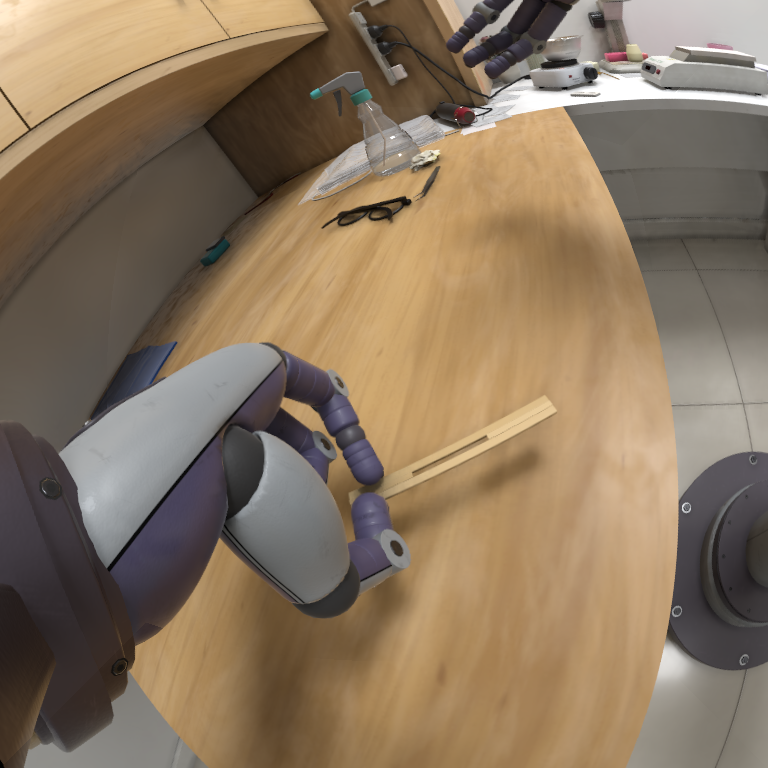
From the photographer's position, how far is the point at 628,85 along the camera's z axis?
0.459 metres

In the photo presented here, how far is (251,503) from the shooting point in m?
0.074

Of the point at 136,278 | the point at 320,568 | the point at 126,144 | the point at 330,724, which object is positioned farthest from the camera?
the point at 136,278

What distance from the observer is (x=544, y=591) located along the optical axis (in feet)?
0.432

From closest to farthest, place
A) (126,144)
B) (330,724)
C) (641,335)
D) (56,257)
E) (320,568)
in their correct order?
1. (320,568)
2. (330,724)
3. (641,335)
4. (126,144)
5. (56,257)

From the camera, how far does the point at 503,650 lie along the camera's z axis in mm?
123

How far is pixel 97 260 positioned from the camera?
26.25 inches

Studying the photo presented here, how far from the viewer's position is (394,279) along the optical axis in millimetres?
336

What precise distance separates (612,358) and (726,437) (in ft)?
3.018

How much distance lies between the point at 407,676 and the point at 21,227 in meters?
0.706

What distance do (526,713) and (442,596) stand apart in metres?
0.075

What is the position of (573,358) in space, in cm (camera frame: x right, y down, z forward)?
(11.7, -1.6, 19.6)

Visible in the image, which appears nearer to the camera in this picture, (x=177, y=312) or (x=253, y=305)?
(x=253, y=305)

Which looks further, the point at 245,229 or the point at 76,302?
the point at 245,229

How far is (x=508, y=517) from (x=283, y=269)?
0.463 m

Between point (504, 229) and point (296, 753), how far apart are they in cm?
44.0

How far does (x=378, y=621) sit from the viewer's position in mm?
157

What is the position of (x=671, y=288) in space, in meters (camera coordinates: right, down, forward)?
(1.047, -0.348, 0.953)

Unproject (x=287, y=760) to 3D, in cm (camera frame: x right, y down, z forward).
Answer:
(-5.6, 21.9, 11.5)

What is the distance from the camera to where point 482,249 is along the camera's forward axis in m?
0.301

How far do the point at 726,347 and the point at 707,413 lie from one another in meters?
0.271

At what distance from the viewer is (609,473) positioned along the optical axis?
14.8 cm

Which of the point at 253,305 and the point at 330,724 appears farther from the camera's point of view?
the point at 253,305
